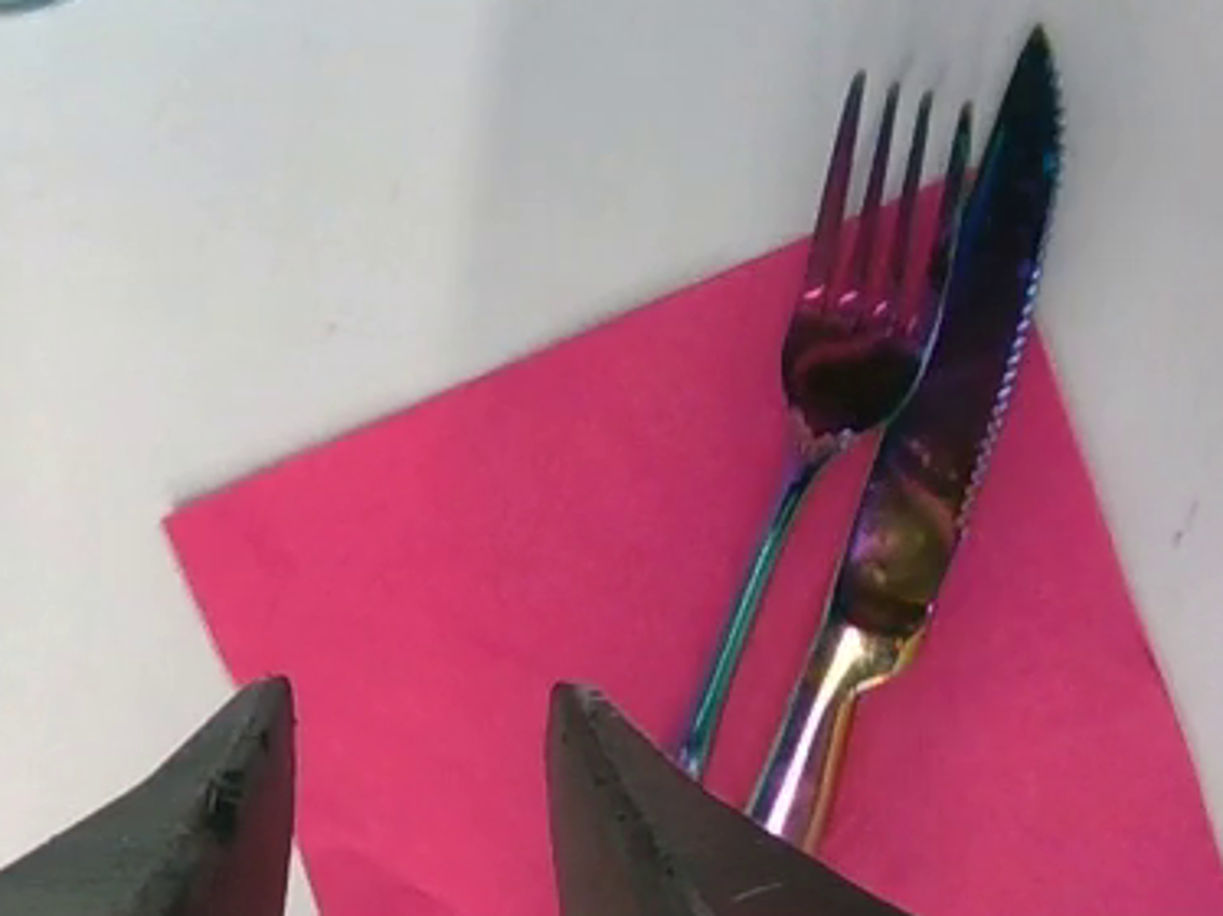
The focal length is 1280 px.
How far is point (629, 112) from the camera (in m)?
0.25
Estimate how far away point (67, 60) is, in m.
0.30
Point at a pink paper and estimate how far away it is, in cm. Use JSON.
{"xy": [551, 521], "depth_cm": 27.9}
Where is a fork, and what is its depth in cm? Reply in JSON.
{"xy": [861, 325], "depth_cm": 23.8}
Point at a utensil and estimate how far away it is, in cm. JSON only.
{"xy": [933, 449], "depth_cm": 23.8}
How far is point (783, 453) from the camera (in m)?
0.25
